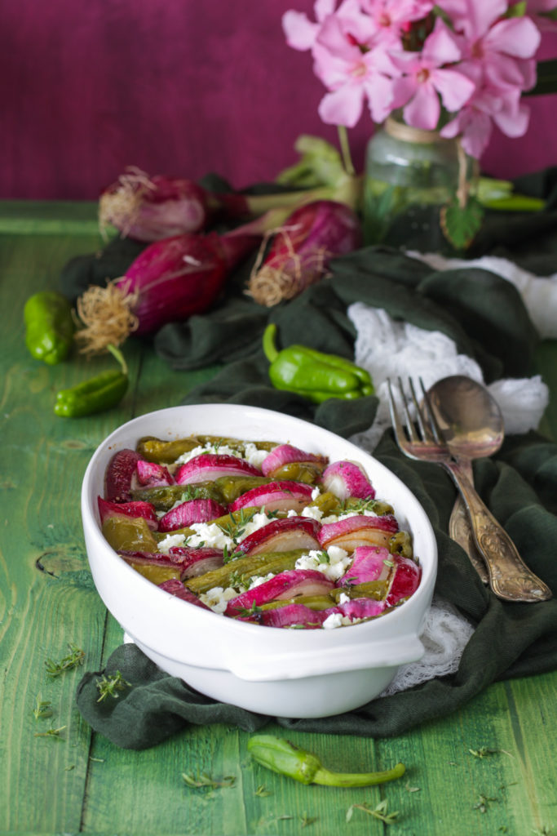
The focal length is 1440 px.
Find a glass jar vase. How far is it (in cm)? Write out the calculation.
Location: (410, 184)
Edges: (400, 246), (418, 130)
Size in pixels = sqrt((418 - 400)^2 + (246 - 130)^2) = 117 px
True size ≈ 9.6 cm
Distance = focal length * true size / size in pixels = 1440 * 9.6 / 117 = 118.2 cm
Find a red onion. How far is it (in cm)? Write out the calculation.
Location: (183, 204)
Edges: (99, 209), (351, 199)
Size in pixels = sqrt((351 - 99)^2 + (209 - 199)^2) = 252 px
True size ≈ 21.3 cm
Distance = focal length * true size / size in pixels = 1440 * 21.3 / 252 = 121.7 cm
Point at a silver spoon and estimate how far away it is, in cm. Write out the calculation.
Location: (467, 445)
Edges: (464, 376), (484, 582)
Size in pixels = sqrt((484 - 464)^2 + (582 - 376)^2) = 207 px
True size ≈ 14.1 cm
Distance = focal length * true size / size in pixels = 1440 * 14.1 / 207 = 98.1 cm
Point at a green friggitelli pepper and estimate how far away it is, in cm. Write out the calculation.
Location: (311, 764)
Edges: (247, 747), (401, 775)
Size in pixels = sqrt((401 - 247)^2 + (775 - 747)^2) = 157 px
True size ≈ 8.2 cm
Distance = focal length * true size / size in pixels = 1440 * 8.2 / 157 = 75.2 cm
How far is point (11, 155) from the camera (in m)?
1.42
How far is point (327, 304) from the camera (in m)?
1.10
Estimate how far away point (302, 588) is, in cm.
76.2
